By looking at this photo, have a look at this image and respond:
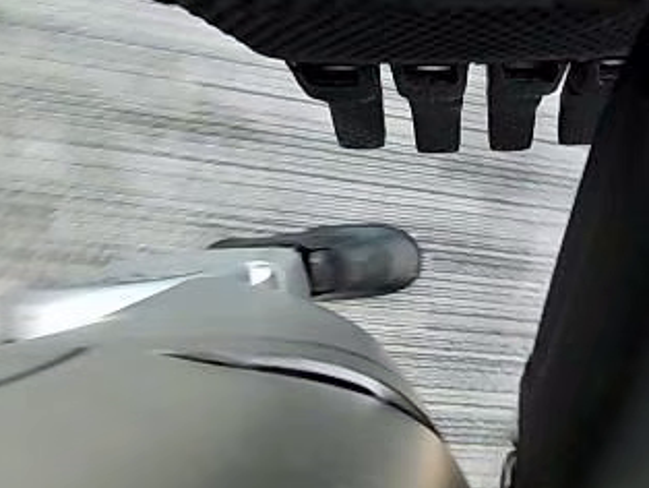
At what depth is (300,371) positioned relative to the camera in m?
0.127

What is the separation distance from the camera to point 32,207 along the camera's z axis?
0.593 metres

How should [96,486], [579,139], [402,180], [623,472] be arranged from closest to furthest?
[623,472]
[96,486]
[579,139]
[402,180]

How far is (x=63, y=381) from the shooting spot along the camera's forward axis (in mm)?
109

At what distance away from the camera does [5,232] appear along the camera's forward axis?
0.595 metres

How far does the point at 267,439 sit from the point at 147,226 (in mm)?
516

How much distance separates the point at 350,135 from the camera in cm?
16.7

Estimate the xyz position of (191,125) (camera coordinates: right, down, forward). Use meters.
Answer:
(-0.109, -0.101, 0.580)

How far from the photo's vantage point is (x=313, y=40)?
0.286ft

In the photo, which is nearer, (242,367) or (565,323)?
(565,323)

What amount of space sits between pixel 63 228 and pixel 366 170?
9.99 inches

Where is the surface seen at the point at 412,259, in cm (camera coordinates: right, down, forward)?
(7.8, 1.4, 56.5)

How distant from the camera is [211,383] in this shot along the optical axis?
108mm

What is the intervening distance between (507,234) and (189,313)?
431 millimetres

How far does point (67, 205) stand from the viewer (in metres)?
0.591

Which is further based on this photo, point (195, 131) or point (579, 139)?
point (195, 131)

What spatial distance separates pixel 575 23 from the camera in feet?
0.228

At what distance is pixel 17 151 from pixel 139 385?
536mm

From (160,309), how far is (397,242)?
0.365m

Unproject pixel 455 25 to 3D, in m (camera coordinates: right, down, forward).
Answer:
(0.016, -0.028, 0.078)

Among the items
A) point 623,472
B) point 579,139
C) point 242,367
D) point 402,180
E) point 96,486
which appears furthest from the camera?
point 402,180

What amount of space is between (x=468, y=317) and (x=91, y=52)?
1.283 ft

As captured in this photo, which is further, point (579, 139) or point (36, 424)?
point (579, 139)
